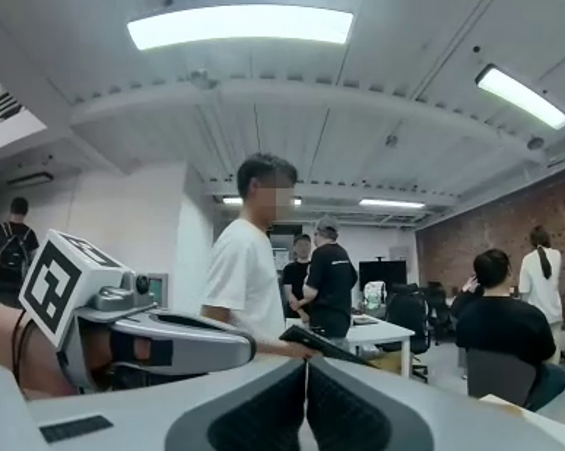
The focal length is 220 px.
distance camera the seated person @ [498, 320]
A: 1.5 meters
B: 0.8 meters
B
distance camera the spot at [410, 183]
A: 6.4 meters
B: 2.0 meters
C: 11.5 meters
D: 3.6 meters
D
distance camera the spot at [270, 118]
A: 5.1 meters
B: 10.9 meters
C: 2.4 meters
C
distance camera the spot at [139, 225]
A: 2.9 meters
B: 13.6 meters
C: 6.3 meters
A
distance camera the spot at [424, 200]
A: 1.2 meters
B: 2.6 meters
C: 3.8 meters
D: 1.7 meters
C
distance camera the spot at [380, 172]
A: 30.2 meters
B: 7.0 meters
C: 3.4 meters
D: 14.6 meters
C
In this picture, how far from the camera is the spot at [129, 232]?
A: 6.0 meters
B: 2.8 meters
B
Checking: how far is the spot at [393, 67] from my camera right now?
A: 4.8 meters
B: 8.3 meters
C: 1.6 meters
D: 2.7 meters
C
